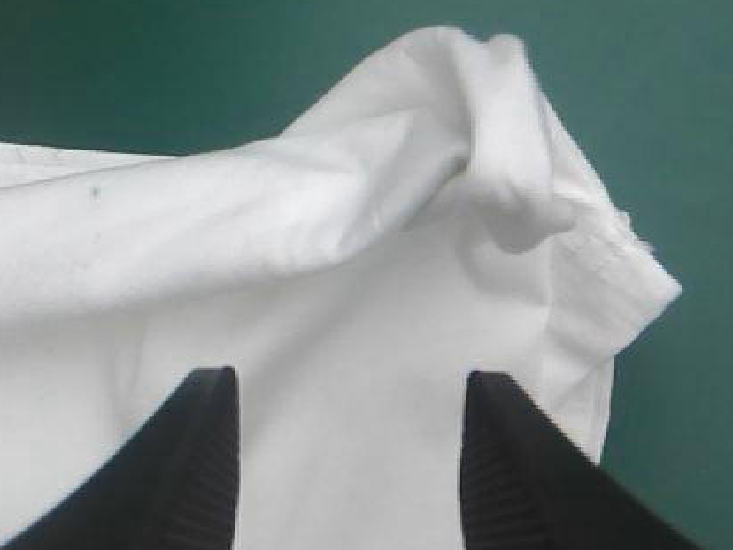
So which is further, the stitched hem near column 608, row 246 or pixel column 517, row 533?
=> stitched hem near column 608, row 246
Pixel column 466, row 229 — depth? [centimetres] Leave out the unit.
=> 21.7
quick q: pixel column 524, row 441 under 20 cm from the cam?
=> yep
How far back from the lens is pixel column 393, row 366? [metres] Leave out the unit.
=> 0.219
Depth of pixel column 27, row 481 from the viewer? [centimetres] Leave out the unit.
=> 23.0
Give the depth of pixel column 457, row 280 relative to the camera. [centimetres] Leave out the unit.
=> 22.0
